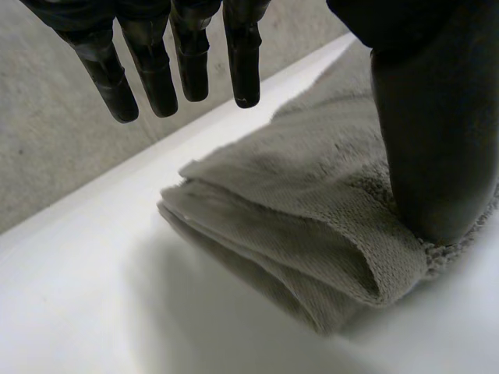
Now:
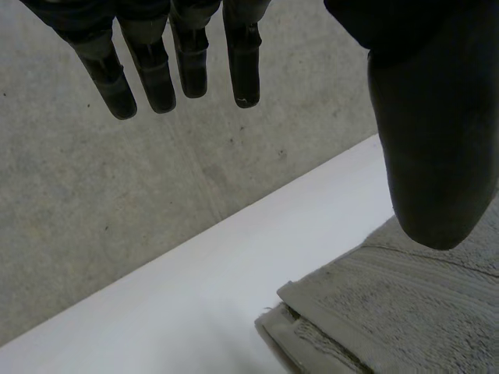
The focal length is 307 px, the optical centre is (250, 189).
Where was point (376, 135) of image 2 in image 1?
[319, 49]
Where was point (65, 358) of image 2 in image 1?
out of view
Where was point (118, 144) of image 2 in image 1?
[18, 51]
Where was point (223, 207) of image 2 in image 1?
[158, 127]
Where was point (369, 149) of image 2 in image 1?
[309, 63]
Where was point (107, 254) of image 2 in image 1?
[27, 181]
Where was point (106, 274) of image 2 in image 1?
[29, 203]
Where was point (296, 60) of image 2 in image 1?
out of view
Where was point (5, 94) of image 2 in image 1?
out of view
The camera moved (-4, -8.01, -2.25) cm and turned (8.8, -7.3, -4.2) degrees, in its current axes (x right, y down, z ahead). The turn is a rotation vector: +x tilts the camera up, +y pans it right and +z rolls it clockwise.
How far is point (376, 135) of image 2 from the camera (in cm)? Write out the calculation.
Same point in image 1: (319, 49)
Lens distortion: small
Without the rotation = (319, 49) rotated by (-8.8, 7.3, 4.2) degrees = (365, 105)
Parallax in y = 105 - 135 = -30 px
Pixels from centre = 105 - 189 = -84 px
Depth = (focal length · move down - pixels from centre · move ahead) / parallax = (307 · (-8.01) - (-84) · (-2.25)) / (-30) = (-2459.07 - 189) / (-30) = -2648.07 / (-30) = 88.3 cm
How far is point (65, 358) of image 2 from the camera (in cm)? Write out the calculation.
Same point in image 1: out of view, so can't triangulate
Estimated depth ≈ 41.0 cm
